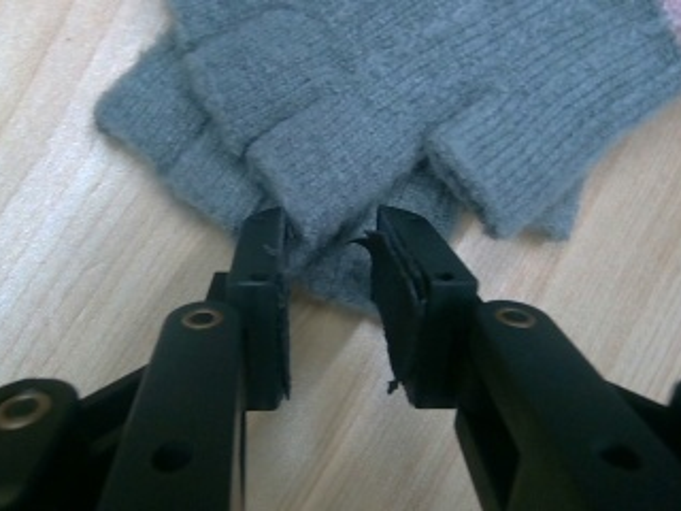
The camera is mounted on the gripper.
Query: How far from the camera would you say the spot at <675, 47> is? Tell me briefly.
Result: Its depth is about 11.4 cm.
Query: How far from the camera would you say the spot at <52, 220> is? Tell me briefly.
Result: Its depth is about 10.4 cm.
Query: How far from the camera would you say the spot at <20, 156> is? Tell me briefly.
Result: Its depth is about 10.4 cm.
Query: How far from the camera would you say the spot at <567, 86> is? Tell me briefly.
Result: Its depth is about 11.2 cm.
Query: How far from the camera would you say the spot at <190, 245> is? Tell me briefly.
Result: Its depth is about 11.0 cm.
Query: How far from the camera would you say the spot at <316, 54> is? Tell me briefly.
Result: Its depth is about 11.0 cm.
